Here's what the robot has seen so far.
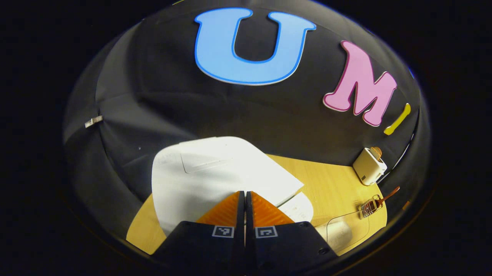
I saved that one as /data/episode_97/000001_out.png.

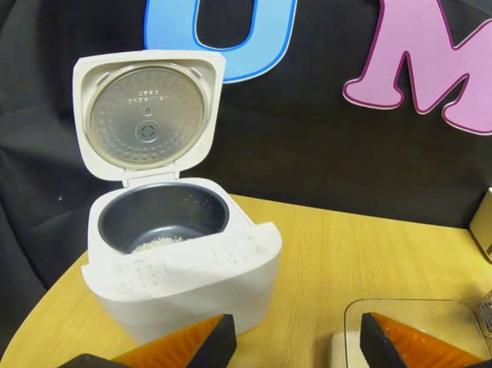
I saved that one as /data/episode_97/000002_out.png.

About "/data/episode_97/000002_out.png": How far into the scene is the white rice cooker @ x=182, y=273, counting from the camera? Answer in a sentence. From the look of it, the white rice cooker @ x=182, y=273 is 236 millimeters from the camera.
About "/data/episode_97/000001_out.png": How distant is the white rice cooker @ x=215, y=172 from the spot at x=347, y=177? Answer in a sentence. Taking depth into account, the spot at x=347, y=177 and the white rice cooker @ x=215, y=172 are 693 millimeters apart.
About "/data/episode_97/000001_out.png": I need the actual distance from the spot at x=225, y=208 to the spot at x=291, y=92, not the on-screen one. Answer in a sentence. In the real scene, the spot at x=225, y=208 and the spot at x=291, y=92 are separated by 344 millimeters, point to point.
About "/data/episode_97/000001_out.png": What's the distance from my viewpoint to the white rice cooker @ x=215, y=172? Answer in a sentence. The distance from the camera to the white rice cooker @ x=215, y=172 is 200 millimeters.
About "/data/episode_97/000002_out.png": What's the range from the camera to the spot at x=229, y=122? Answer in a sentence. The depth of the spot at x=229, y=122 is 539 millimeters.
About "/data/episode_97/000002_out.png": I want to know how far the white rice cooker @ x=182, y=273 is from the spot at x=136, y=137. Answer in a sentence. Measured point to point, the white rice cooker @ x=182, y=273 and the spot at x=136, y=137 are 288 millimeters apart.
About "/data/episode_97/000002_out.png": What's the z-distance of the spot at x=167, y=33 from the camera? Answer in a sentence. The spot at x=167, y=33 appears at a camera distance of 424 millimeters.
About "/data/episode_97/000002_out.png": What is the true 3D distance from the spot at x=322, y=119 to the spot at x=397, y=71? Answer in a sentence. Between the spot at x=322, y=119 and the spot at x=397, y=71, the distance is 179 millimeters.
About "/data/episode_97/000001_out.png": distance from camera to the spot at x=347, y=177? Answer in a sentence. The z-distance from the camera to the spot at x=347, y=177 is 475 millimeters.
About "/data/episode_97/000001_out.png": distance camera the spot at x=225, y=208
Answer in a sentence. Relative to the camera, the spot at x=225, y=208 sits at a depth of 99 millimeters.
